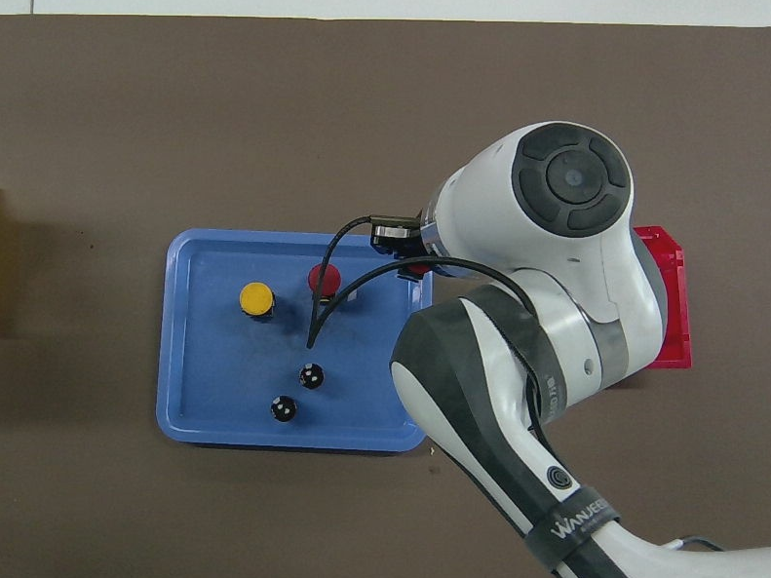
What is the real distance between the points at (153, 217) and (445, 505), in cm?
52.4
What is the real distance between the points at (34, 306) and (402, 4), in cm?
63.3
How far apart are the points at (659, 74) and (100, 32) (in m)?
0.747
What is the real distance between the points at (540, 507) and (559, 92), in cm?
68.5
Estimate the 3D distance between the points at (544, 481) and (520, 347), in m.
0.079
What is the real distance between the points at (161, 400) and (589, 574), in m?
0.574
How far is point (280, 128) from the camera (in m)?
0.886
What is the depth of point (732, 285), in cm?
85.7
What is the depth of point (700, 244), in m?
0.866
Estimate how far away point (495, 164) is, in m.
0.399
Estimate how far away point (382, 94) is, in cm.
88.8
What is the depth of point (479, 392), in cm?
39.9
